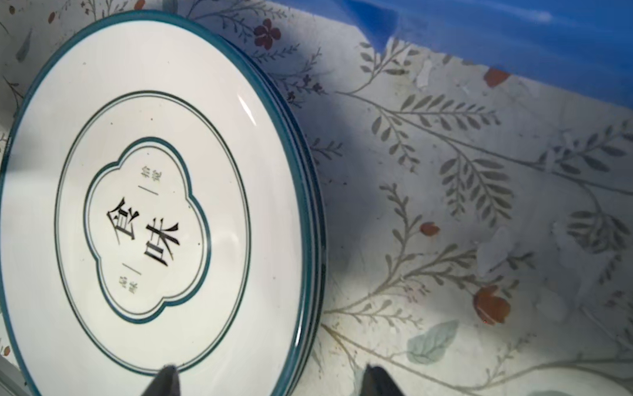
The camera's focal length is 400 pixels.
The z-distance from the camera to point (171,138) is 19 cm.
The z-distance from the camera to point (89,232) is 22 cm.
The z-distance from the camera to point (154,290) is 20 cm.
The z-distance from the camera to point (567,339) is 15 cm.
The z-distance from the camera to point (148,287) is 20 cm.
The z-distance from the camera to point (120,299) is 21 cm.
